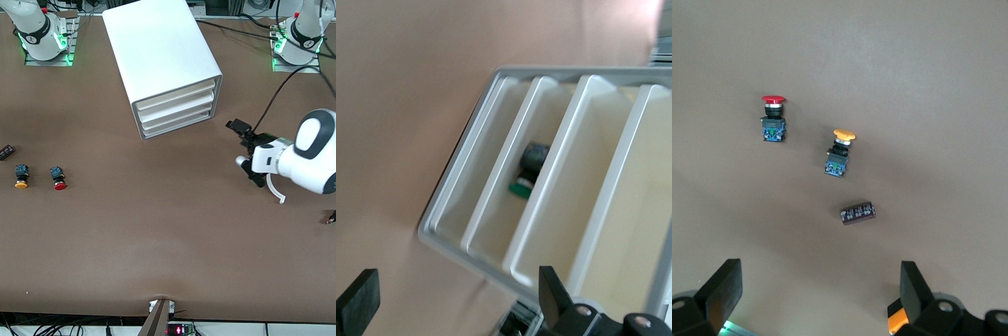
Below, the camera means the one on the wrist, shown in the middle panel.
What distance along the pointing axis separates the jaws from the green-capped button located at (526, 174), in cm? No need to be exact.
22 centimetres.
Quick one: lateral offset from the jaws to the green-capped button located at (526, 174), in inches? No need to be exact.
Right 3 inches.
